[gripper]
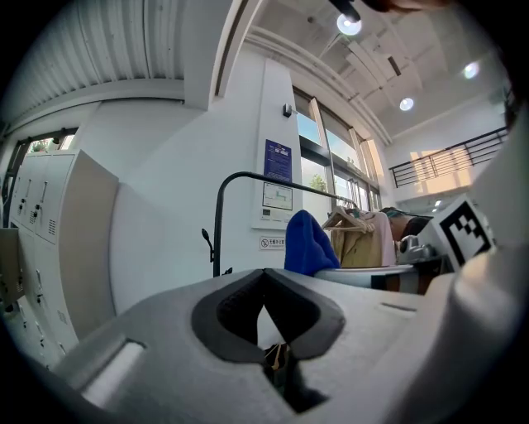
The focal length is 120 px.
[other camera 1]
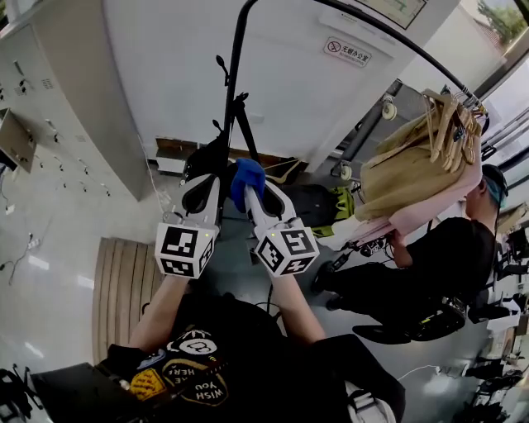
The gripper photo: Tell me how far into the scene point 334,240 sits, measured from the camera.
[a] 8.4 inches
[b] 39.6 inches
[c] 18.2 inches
b
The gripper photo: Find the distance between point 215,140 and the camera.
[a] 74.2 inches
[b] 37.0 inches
b
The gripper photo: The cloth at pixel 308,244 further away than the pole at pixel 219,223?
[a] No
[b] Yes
a
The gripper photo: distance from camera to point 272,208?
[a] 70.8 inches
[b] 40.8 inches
b
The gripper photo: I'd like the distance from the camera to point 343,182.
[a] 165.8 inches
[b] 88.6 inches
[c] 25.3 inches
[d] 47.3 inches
b
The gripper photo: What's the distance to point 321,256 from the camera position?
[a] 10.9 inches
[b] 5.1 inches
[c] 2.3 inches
b
